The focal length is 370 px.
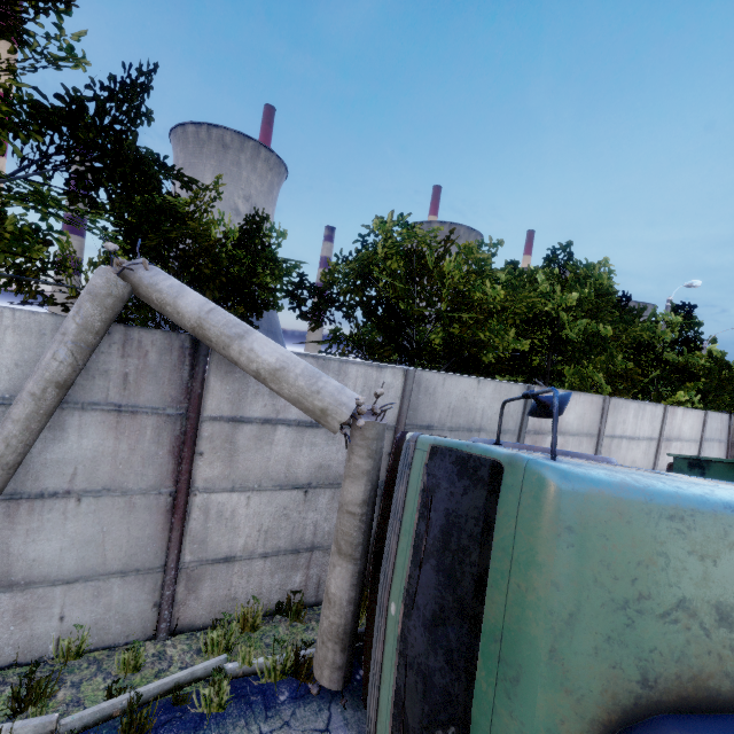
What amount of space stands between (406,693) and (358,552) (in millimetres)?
1283

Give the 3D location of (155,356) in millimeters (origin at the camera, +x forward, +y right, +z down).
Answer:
(4215, -2430, -125)

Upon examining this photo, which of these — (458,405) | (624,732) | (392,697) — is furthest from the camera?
(458,405)

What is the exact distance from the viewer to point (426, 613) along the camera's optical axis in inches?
110

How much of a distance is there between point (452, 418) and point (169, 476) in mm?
4275

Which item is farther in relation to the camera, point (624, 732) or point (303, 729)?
point (303, 729)

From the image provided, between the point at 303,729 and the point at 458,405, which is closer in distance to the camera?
the point at 303,729

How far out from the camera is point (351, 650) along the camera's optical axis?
394 centimetres

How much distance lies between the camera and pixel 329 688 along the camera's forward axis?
388cm

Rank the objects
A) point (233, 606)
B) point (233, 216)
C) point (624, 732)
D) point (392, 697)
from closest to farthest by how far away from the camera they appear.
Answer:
point (624, 732)
point (392, 697)
point (233, 606)
point (233, 216)

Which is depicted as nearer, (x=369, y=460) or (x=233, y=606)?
(x=369, y=460)

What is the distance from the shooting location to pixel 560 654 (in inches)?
70.8

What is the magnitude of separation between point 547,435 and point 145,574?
7328 millimetres

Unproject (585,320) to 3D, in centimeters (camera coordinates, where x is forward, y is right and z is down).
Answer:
(1093, 651, -138)

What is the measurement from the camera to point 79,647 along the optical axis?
407cm

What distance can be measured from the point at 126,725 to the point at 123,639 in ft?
4.28

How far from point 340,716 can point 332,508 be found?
7.23 ft

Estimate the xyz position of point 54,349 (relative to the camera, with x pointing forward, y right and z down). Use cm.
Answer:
(355, -303, -17)

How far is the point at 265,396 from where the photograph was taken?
4648 mm

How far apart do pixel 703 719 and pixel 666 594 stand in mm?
524

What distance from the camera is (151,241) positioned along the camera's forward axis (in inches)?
279

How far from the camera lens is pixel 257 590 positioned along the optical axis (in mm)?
5004

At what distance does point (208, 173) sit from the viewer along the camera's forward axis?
72.0 meters
